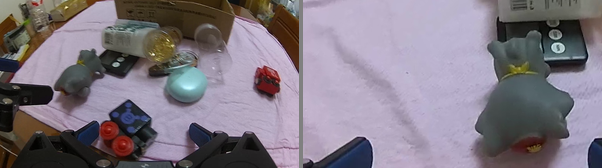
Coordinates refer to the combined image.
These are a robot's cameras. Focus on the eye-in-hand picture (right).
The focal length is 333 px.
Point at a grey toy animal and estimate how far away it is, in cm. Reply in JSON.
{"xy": [521, 106], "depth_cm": 18.9}
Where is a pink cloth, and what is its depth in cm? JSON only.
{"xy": [359, 11], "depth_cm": 30.5}
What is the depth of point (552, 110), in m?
0.18
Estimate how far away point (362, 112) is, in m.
0.24
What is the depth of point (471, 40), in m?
0.27
